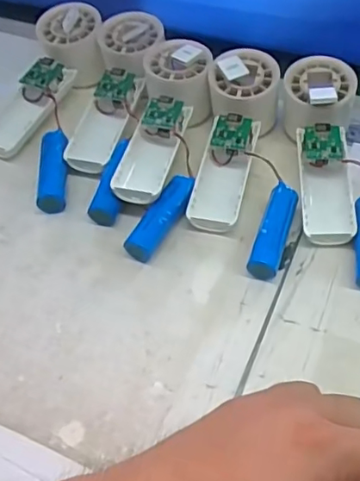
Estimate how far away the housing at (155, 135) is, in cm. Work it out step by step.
Endpoints: (189, 39), (145, 205)
Physical span ~ 13.9 cm
Apparent span = sqrt((189 - 145)**2 + (205 - 39)**2) = 172 px
Focal length ~ 550 px
Distance = focal length * physical span / apparent span = 550 * 13.9 / 172 = 44.4 cm
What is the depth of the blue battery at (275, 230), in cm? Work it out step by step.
Endpoints: (288, 186), (258, 279)
Physical span ~ 7.0 cm
Apparent span = sqrt((288 - 258)**2 + (279 - 186)**2) = 98 px
Distance = focal length * physical span / apparent span = 550 * 7.0 / 98 = 39.3 cm
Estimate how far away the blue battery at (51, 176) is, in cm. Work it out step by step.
Endpoints: (56, 129), (50, 214)
Physical span ~ 6.7 cm
Apparent span = sqrt((56 - 50)**2 + (214 - 129)**2) = 85 px
Distance = focal length * physical span / apparent span = 550 * 6.7 / 85 = 43.4 cm
